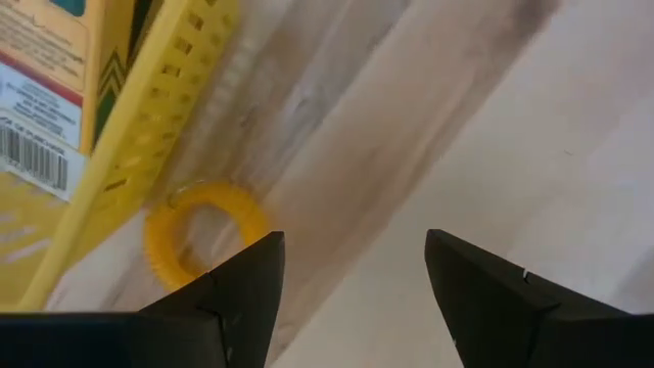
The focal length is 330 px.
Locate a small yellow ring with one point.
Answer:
[195, 240]

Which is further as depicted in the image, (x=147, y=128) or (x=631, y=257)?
(x=631, y=257)

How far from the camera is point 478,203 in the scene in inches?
4.97

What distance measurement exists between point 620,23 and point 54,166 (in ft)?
0.644

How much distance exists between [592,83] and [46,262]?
177 mm

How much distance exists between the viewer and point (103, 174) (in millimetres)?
76

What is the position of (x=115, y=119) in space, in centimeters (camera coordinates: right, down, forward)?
(-4.7, -1.5, 7.3)

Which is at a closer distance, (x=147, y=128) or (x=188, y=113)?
(x=147, y=128)

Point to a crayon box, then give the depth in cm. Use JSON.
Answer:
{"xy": [46, 93], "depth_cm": 9.1}

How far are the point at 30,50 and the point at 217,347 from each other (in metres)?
0.094

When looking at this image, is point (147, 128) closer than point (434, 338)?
Yes

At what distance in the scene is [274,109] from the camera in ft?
0.410

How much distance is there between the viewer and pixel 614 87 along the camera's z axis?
0.393ft

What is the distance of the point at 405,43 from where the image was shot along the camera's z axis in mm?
121

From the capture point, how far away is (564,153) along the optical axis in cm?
12.3

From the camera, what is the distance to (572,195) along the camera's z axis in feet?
0.409

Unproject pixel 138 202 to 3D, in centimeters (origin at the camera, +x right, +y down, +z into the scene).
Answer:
(-7.2, 0.6, 12.4)

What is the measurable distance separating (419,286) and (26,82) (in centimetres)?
14.4

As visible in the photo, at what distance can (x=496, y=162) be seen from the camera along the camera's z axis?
124 millimetres
